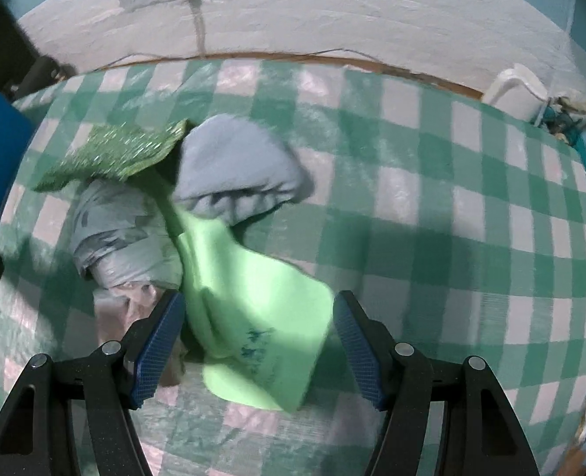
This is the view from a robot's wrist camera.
Q: From this vantage point, how far off is the surface at x=318, y=33?
Options: 34.8 centimetres | 22.0 centimetres | 54.9 centimetres
A: 54.9 centimetres
Q: What's the range from the camera to the surface at x=380, y=18?
Options: 69.4 centimetres | 47.3 centimetres
A: 47.3 centimetres
Q: Distance of the surface at x=80, y=317 from the lens?
Options: 2.9 centimetres | 6.0 centimetres | 12.4 centimetres
A: 12.4 centimetres
Q: Tell me how far into the scene the surface at x=462, y=114 sits, measured from the camera.
Options: 16.4 centimetres | 10.8 centimetres
A: 16.4 centimetres
Q: What is the distance between the surface at x=318, y=33 and the surface at x=473, y=309, measured point to point?
Options: 17.9 centimetres | 69.8 centimetres | 137.6 centimetres | 35.4 centimetres
A: 69.8 centimetres
Q: At what distance from the camera does the surface at x=444, y=195 appear?
Options: 5.8 centimetres | 9.7 centimetres | 3.5 centimetres | 16.1 centimetres
A: 16.1 centimetres
